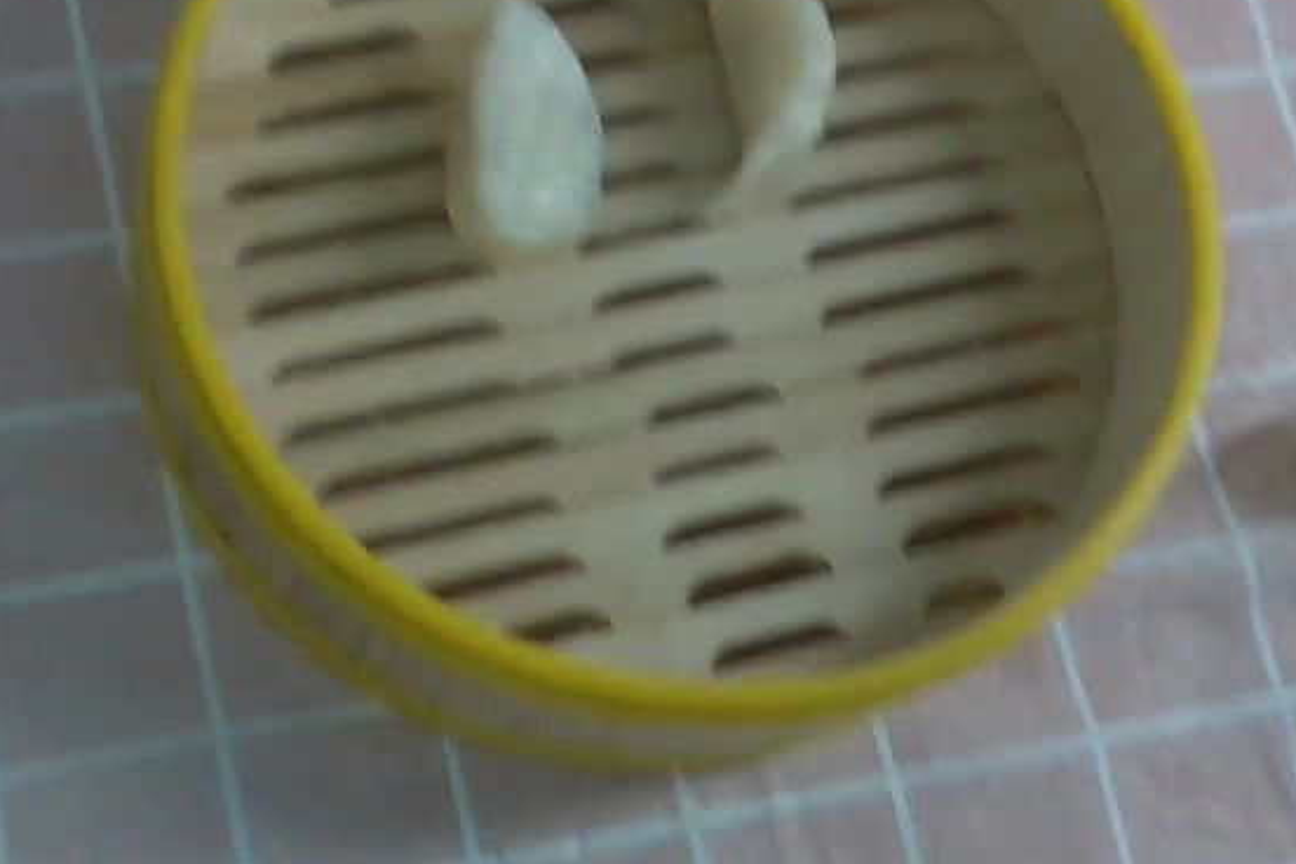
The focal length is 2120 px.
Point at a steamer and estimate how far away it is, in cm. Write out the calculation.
Position in the image: (1189, 259)
Edges: (135, 251), (1219, 251)
Apparent size = 1219 - 135 = 1084 px
Real size: about 22.2 cm
Depth = focal length * real size / apparent size = 2120 * 22.2 / 1084 = 43.4 cm
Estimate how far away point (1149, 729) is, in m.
0.493
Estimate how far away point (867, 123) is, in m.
0.477
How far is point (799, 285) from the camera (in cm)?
46.3
